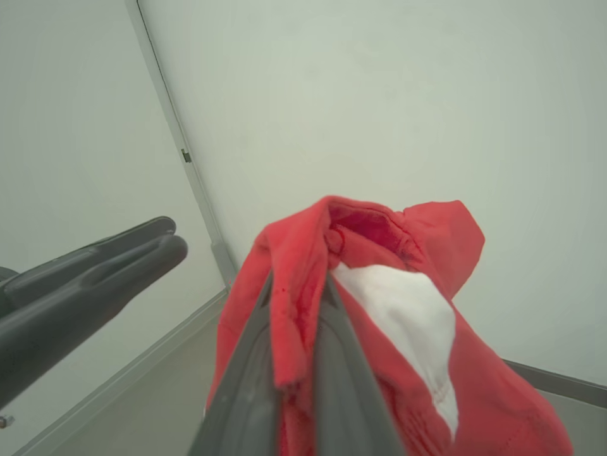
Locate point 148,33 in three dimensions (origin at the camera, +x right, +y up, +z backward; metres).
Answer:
(-0.377, 0.471, -0.786)

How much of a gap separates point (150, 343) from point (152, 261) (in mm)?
826

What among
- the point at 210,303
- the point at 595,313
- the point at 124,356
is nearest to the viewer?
the point at 595,313

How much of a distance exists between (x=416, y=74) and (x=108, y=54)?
2.213ft

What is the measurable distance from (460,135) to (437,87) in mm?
78

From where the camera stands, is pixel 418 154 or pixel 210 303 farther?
pixel 210 303

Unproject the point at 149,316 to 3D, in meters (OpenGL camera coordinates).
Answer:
(-0.409, -0.236, -0.816)

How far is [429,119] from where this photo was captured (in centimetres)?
48.7

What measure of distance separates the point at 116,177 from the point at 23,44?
11.22 inches

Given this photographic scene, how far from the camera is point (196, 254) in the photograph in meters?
0.91

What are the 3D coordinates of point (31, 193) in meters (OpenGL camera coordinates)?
(-0.530, 0.067, -0.610)

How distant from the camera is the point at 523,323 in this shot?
527 millimetres

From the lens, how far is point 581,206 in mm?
407

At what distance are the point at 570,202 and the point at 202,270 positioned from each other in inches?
34.06

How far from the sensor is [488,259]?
518 millimetres

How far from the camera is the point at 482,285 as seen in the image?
1.789 ft

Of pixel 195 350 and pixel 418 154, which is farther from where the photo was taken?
pixel 195 350

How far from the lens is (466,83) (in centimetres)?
43.6

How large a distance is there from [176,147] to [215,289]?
43.4cm

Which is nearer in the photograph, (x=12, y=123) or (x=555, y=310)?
(x=555, y=310)

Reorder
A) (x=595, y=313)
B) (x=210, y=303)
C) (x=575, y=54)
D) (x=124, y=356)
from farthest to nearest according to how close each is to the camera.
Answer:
(x=210, y=303) → (x=124, y=356) → (x=595, y=313) → (x=575, y=54)

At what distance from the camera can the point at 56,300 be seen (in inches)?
3.58

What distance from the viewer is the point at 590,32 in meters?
0.34
